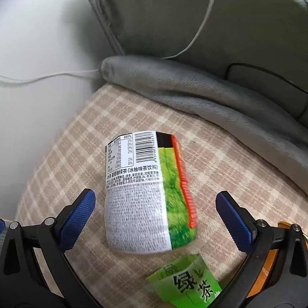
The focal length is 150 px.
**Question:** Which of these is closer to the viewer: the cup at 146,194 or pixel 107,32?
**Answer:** In the comparison between the cup at 146,194 and pixel 107,32, the closer to the camera is the cup at 146,194.

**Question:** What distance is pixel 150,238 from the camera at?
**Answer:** The picture puts pixel 150,238 at a depth of 8.4 cm.

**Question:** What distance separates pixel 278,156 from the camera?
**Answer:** The distance from the camera to pixel 278,156 is 12.9 cm.

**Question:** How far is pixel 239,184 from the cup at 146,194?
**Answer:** The estimated distance from the cup at 146,194 to pixel 239,184 is 12.5 cm.

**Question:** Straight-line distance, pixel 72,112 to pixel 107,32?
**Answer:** A string stretched from pixel 72,112 to pixel 107,32 would measure 21.3 cm.

